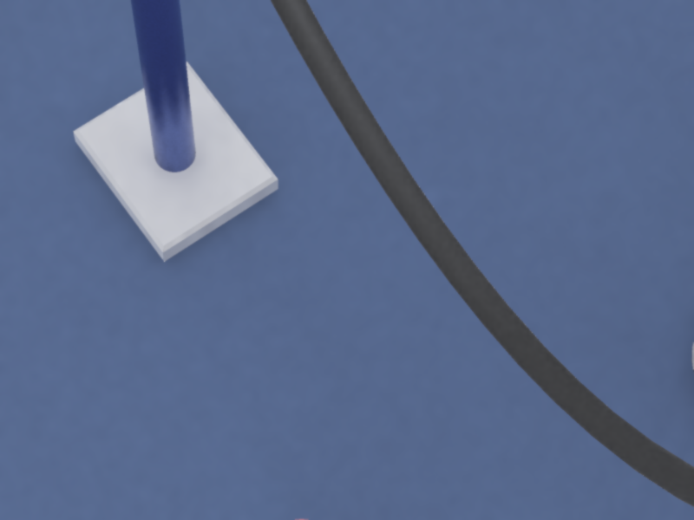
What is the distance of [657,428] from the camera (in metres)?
0.933

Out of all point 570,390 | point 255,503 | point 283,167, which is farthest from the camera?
point 283,167

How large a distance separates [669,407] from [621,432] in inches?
12.47

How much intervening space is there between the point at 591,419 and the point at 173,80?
31.1 centimetres

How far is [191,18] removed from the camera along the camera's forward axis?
100.9 centimetres

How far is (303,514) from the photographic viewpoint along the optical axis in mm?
913

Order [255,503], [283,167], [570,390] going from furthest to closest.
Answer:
[283,167] > [255,503] > [570,390]

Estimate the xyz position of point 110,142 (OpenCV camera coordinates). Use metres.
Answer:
(-0.113, -0.056, 0.965)

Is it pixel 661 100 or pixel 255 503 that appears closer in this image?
pixel 255 503

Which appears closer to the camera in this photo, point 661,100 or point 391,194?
point 391,194

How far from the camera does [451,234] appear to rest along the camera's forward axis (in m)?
0.678

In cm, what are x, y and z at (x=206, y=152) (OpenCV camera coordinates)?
(-6.7, -5.1, 96.4)

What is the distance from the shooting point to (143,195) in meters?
0.955

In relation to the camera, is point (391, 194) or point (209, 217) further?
point (209, 217)

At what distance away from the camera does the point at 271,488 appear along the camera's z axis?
3.010 feet

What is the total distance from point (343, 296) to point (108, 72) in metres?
0.166

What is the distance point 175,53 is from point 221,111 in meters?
0.119

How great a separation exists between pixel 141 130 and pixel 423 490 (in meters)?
0.220

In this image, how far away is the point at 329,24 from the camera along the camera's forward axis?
3.312ft

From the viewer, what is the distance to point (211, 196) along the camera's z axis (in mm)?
956

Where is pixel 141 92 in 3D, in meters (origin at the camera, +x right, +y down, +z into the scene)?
(-0.099, -0.081, 0.976)

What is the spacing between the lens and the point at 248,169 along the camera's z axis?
37.86 inches
